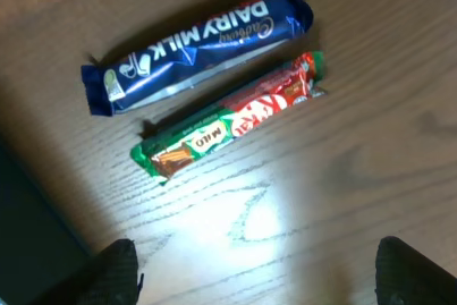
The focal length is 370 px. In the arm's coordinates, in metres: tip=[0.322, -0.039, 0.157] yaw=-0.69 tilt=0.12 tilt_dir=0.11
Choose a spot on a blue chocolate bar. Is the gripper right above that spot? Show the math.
Blue chocolate bar: pixel (213, 47)
Where the gripper would land: (234, 108)
Gap right in the image ≈ -0.012 m
Gap up in the image ≈ 0.039 m
Image right, in the arm's axes = (cos(yaw), sin(yaw)) = (cos(-0.69), sin(-0.69)) = (0.771, -0.637)
Image up, in the arm's axes = (-sin(yaw), cos(yaw)) = (0.637, 0.771)
Move = gap right × image right + gap up × image up = -0.012 × (0.771, -0.637) + 0.039 × (0.637, 0.771) = (0.016, 0.038) m
Goal = tip + move = (0.322, -0.039) + (0.016, 0.038) = (0.338, -0.001) m
Distance to move = √(0.016² + 0.038²) = 0.041 m
Lined up (within 0.02 m)? 0.041 ≥ 0.02, so no
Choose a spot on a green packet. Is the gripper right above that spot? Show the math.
Green packet: pixel (226, 120)
Where the gripper would land: (234, 108)
Gap right in the image ≈ -0.006 m
Gap up in the image ≈ -0.007 m
Image right, in the arm's axes = (cos(yaw), sin(yaw)) = (cos(-0.69), sin(-0.69)) = (0.771, -0.637)
Image up, in the arm's axes = (-sin(yaw), cos(yaw)) = (0.637, 0.771)
Move = gap right × image right + gap up × image up = -0.006 × (0.771, -0.637) + (-0.007) × (0.637, 0.771) = (-0.009, -0.002) m
Goal = tip + move = (0.322, -0.039) + (-0.009, -0.002) = (0.313, -0.041) m
Distance to move = √((-0.009)² + (-0.002)²) = 0.009 m
Lined up (within 0.02 m)? 0.009 < 0.02, so yes
